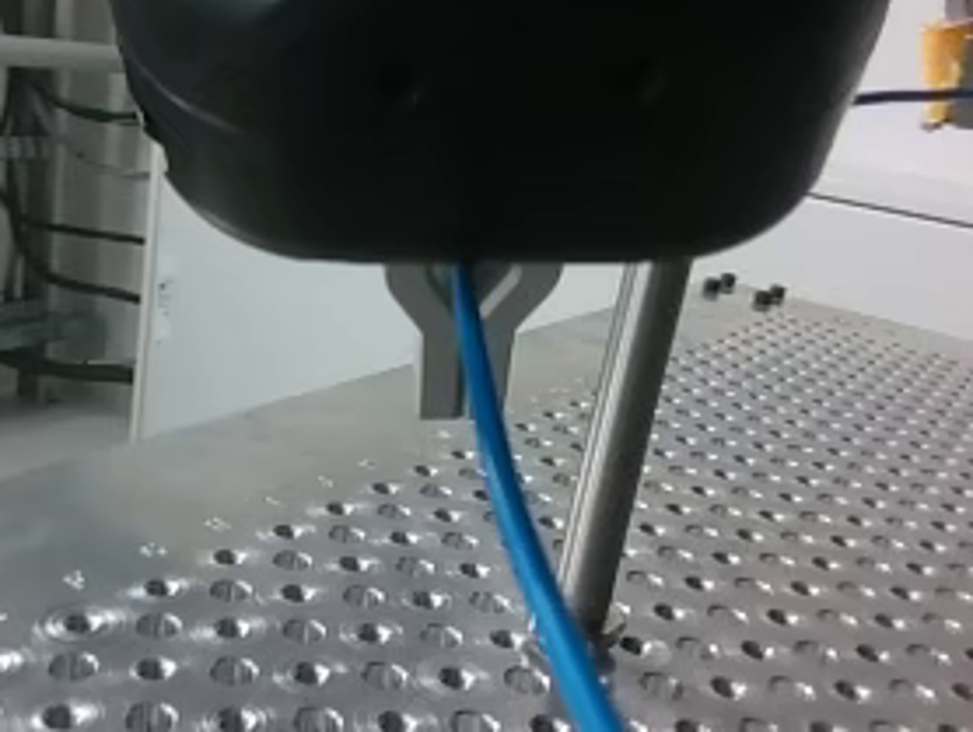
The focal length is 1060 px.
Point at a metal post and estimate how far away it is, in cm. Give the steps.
Position in the image: (652, 292)
Opposite edges: (588, 437), (646, 451)
Span in the image = √((646 − 588)² + (451 − 437)²) = 60 px
Physical span ≈ 1.1 cm
Distance from the camera = focal length × physical span ÷ span in the image = 1060 × 1.1 ÷ 60 = 19.4 cm
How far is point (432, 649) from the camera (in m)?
0.21
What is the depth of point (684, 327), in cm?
52.4
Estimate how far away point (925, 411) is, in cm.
43.9
